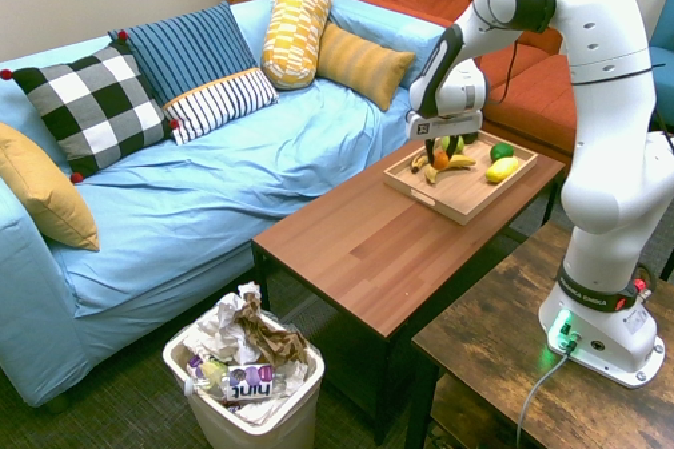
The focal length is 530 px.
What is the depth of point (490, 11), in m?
0.95
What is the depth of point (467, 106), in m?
1.18
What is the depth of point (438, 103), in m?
1.14
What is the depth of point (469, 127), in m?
1.37
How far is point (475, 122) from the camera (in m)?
1.36
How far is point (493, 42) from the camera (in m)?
1.00
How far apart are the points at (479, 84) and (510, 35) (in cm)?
19.5
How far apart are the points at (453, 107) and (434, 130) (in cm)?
18.8
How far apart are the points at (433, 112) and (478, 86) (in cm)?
12.0
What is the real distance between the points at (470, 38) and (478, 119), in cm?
38.3
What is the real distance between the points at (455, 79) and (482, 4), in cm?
22.0
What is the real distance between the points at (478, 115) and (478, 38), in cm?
37.3
